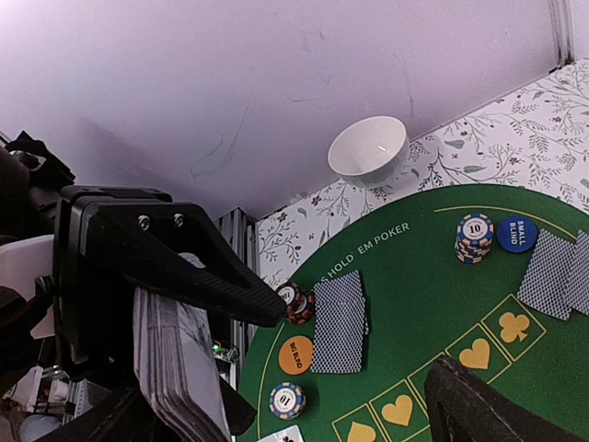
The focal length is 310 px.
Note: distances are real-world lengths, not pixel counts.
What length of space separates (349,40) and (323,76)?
0.07 metres

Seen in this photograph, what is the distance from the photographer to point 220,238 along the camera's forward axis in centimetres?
13.9

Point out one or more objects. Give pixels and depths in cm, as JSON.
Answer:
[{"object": "orange disc", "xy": [294, 354], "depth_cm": 34.4}, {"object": "blue disc", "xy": [515, 235], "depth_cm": 28.2}, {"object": "white bowl", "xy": [368, 150], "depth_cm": 45.0}]

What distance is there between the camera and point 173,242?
0.13 metres

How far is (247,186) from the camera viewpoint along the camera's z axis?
0.57 meters

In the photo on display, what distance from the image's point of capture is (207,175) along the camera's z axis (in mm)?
550

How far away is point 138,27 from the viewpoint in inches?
13.93

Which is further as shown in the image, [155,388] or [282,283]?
[282,283]

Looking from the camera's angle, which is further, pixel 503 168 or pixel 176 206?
pixel 503 168

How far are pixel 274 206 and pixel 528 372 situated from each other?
0.51m

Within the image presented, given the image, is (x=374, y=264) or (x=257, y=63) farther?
(x=257, y=63)

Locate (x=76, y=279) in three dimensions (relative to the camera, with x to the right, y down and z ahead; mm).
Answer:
(-86, 24, 101)

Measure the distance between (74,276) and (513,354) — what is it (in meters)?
0.33

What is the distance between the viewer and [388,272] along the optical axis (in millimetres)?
351

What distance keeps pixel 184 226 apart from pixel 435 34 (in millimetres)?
477

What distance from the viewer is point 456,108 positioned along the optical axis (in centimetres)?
49.0

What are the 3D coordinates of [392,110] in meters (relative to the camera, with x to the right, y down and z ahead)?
(0.163, -0.183, 0.491)

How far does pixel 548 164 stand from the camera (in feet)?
1.00
